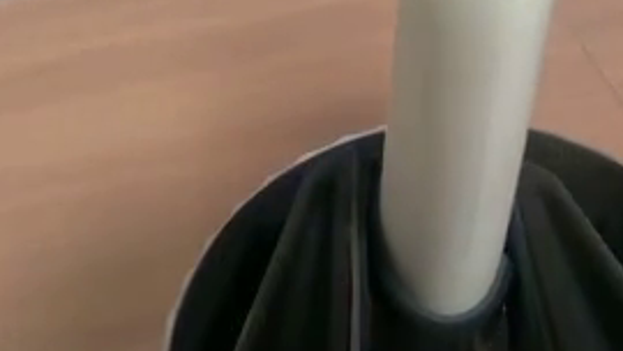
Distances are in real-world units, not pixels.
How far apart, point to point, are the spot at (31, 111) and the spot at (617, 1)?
~0.424 m

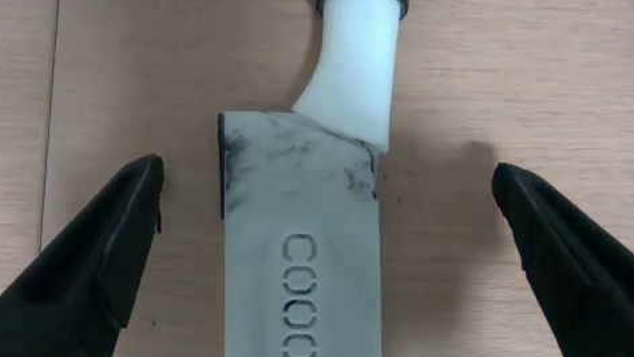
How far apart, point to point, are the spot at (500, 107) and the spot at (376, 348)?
~0.096 m

